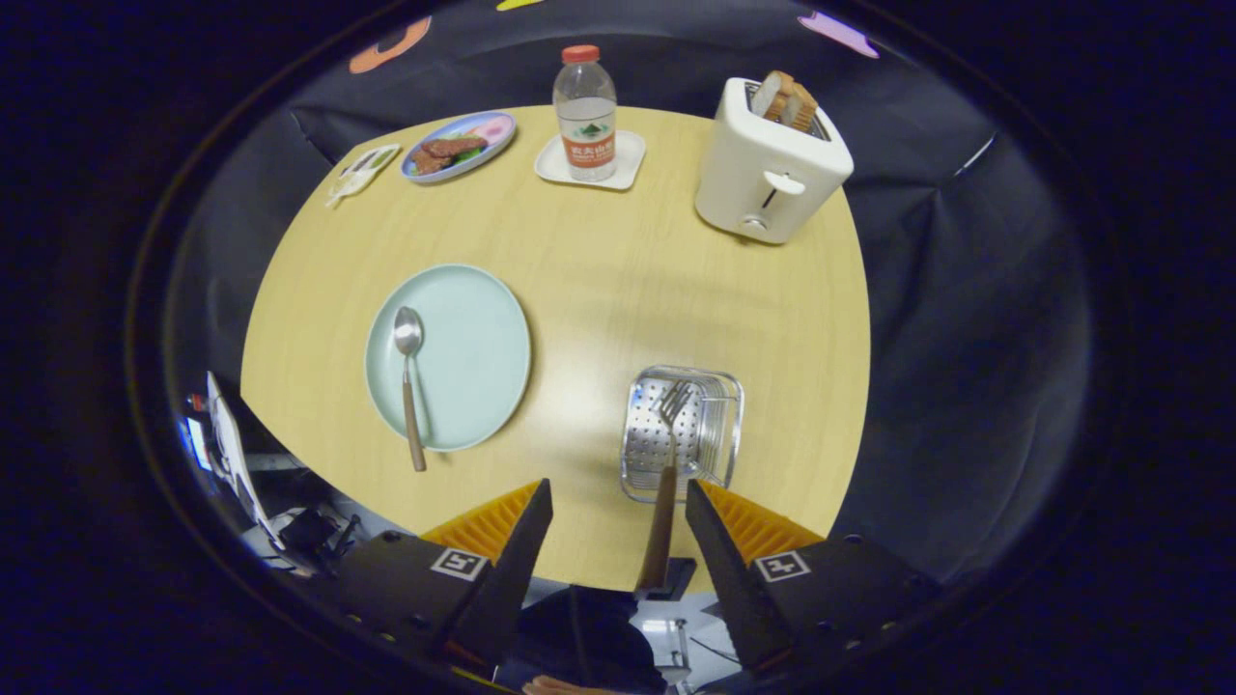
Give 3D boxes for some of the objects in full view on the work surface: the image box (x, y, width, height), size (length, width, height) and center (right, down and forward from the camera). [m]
1. light green plate: [365, 264, 166, 188], [0.218, 0.211, 0.018], [-0.188, 0.008, 0.286] m

